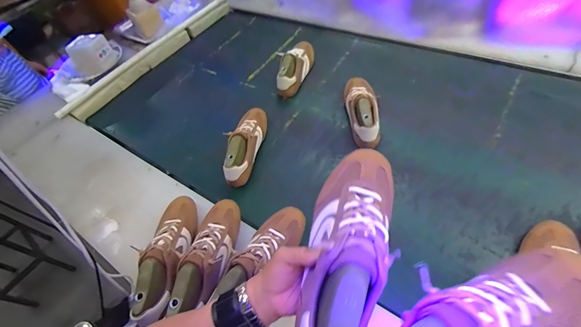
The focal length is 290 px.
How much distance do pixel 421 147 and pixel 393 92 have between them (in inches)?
8.59

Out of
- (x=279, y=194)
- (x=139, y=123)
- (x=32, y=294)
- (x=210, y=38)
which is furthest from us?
(x=32, y=294)

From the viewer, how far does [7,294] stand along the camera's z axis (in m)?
1.384

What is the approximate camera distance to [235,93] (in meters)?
1.121

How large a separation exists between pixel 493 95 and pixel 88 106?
1397mm

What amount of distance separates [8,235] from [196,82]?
4.734 feet

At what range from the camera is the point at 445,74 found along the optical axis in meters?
0.920

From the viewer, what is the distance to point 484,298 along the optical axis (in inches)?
10.93

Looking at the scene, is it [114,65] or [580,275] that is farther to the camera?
[114,65]

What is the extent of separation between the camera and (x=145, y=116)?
1.040 metres

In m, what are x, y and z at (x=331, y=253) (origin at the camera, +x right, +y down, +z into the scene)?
(0.043, 0.093, 0.298)

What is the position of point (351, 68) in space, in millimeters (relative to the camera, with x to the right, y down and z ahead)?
(212, -329, 1001)

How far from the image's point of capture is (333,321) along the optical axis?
10.45 inches

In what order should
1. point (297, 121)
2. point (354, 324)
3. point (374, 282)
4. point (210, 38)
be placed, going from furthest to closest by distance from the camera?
point (210, 38), point (297, 121), point (374, 282), point (354, 324)

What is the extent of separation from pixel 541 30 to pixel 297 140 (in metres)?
0.810

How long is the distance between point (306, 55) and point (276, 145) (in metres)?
0.378

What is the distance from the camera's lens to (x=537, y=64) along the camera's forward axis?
0.893 metres

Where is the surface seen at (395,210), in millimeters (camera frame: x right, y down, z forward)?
(260, 115, 711)

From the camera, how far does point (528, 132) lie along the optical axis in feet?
2.543

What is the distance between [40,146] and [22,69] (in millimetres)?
404

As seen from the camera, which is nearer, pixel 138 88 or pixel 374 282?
pixel 374 282

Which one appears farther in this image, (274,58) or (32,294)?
(32,294)

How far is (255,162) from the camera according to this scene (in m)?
0.836
